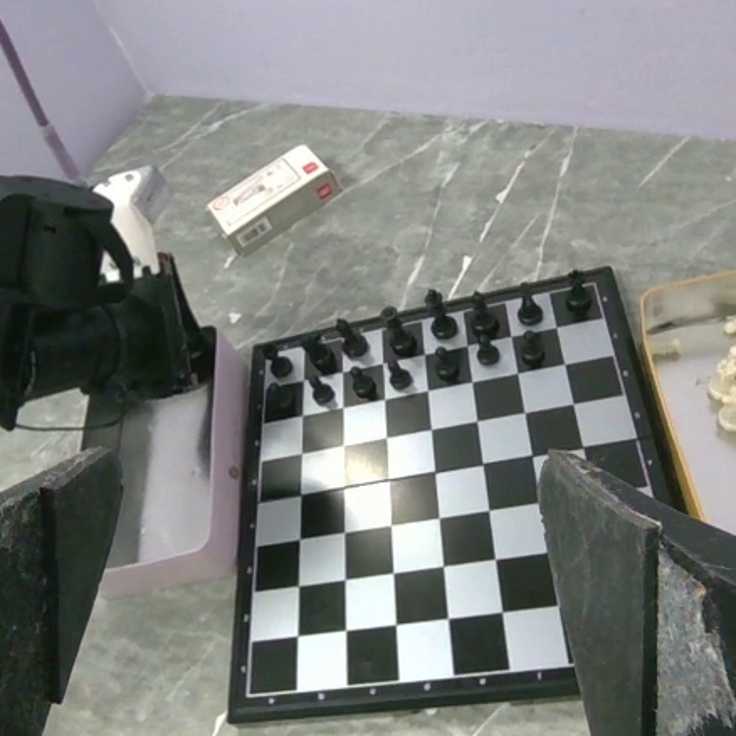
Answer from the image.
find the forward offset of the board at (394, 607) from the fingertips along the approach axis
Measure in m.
0.096 metres.
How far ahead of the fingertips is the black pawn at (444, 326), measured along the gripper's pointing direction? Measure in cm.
29.1 centimetres.
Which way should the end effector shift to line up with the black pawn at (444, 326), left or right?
Right.
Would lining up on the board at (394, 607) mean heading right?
Yes.
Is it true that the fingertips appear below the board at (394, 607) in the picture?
No.
